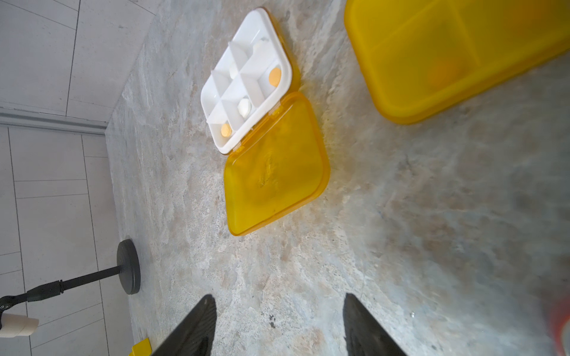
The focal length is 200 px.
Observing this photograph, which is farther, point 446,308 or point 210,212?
point 210,212

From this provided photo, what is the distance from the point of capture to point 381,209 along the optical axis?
0.385 feet

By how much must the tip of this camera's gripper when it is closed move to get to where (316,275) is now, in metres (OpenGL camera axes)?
(0.029, -0.009, -0.053)

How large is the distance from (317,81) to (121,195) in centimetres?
56.6

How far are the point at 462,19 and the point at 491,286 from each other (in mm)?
105

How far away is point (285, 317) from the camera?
17.1 cm

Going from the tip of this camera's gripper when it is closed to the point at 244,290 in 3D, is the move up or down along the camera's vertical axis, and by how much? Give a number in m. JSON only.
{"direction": "down", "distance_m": 0.047}

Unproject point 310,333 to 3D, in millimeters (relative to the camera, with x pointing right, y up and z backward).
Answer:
(27, -105, -155)

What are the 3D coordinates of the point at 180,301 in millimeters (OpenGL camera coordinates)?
(-147, -163, -309)

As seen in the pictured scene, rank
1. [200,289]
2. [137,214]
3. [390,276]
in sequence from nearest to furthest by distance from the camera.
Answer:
[390,276]
[200,289]
[137,214]

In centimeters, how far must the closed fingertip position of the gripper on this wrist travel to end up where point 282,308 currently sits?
9.1

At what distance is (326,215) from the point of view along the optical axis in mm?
140

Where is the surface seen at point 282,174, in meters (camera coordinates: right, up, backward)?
(0.005, 0.010, -0.158)

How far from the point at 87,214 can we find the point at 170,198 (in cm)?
44.7

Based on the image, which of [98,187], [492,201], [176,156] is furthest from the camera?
[98,187]

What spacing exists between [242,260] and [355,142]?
0.493 feet

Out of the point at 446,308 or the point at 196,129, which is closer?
the point at 446,308

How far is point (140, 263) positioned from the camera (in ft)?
1.422

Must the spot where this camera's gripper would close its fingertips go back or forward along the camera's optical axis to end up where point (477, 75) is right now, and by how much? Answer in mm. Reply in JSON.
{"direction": "back", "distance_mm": 20}

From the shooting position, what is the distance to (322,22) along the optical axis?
0.134 meters

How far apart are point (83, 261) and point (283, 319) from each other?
0.649m

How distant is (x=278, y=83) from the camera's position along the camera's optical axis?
150mm

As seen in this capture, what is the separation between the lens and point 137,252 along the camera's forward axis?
0.445m

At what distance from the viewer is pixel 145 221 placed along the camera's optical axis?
0.397m

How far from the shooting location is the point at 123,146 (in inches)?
18.59

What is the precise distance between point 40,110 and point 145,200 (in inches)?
15.64

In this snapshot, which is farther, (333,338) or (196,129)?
(196,129)
